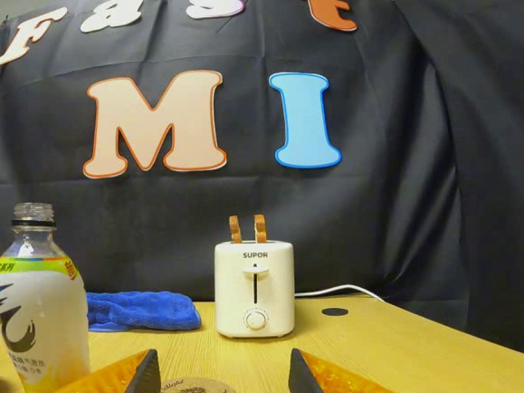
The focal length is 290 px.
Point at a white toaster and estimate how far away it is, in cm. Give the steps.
Location: (252, 264)
Opposite edges: (214, 288), (293, 288)
Apparent size = 293 - 214 = 79 px
True size ≈ 13.1 cm
Distance = focal length · true size / apparent size = 290 · 13.1 / 79 = 48.1 cm
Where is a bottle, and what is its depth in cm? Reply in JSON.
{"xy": [35, 280], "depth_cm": 12.7}
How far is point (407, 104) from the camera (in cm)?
73.1
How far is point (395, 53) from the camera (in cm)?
71.5
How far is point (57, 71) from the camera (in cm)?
72.2
